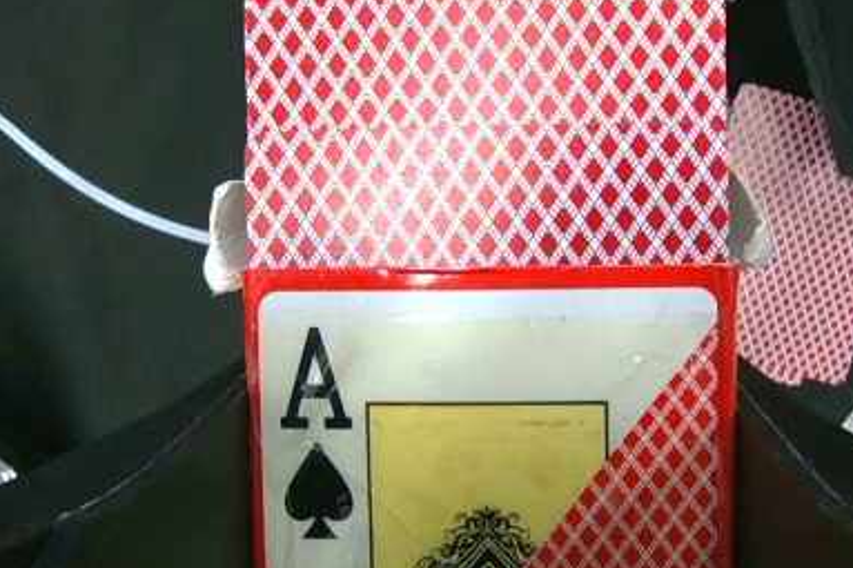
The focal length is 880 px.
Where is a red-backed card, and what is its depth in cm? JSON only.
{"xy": [493, 284], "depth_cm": 11.1}
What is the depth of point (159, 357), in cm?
29.6
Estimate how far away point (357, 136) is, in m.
0.113
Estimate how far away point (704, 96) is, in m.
0.111
